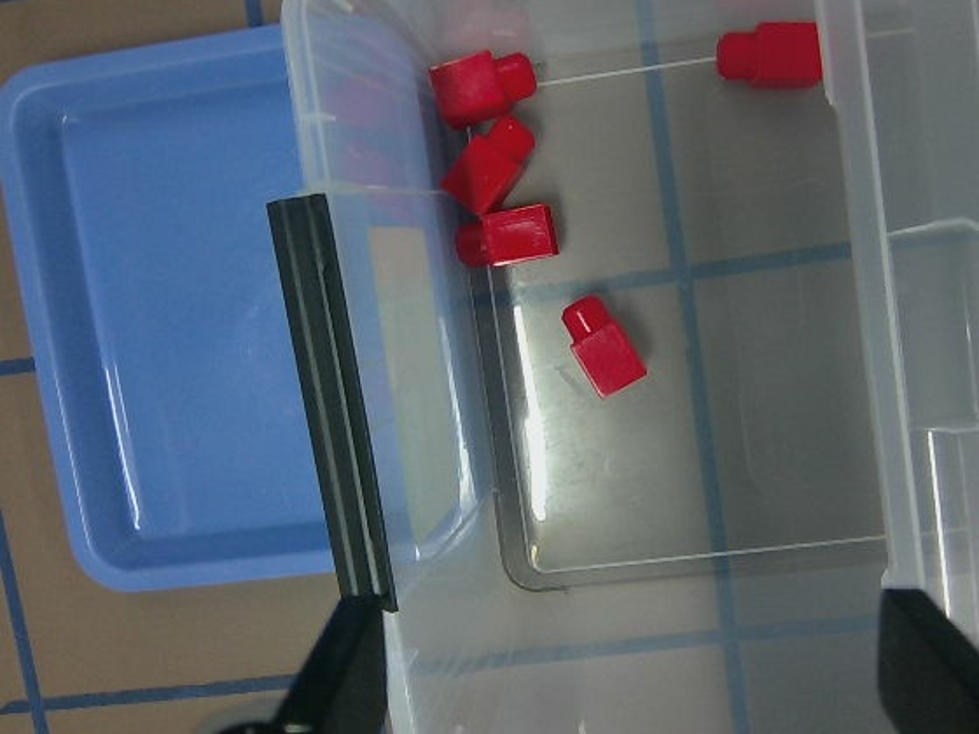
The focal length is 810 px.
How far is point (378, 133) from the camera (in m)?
0.391
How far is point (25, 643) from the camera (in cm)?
55.0
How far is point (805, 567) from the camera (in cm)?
50.5
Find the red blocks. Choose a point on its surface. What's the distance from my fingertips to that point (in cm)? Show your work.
Where the fingertips would meet: pixel (627, 608), depth ≈ 16.0 cm
Red blocks: pixel (604, 343), depth ≈ 47.0 cm
Ahead = object depth - fingertip depth = 47.0 - 16.0 = 31.0 cm
Right of the fingertips ≈ 1.1 cm
Down from the fingertips ≈ -4.3 cm
Straight-line distance = sqrt(ahead^2 + right^2 + down^2) = sqrt(31.0^2 + 1.1^2 + (-4.3)^2) = 31.3 cm
